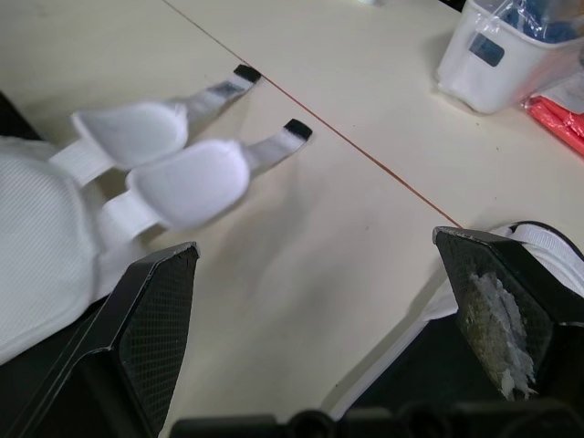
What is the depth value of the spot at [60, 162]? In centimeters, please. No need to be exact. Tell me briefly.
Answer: The depth is 18 centimetres.
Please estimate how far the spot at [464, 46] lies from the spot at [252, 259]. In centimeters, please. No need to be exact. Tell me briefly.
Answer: Around 29 centimetres.
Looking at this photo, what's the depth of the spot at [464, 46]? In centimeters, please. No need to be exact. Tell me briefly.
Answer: 34 centimetres, roughly.
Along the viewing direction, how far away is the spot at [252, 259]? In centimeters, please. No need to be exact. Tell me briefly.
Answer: Approximately 23 centimetres.
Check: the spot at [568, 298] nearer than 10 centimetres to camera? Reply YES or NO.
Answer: YES
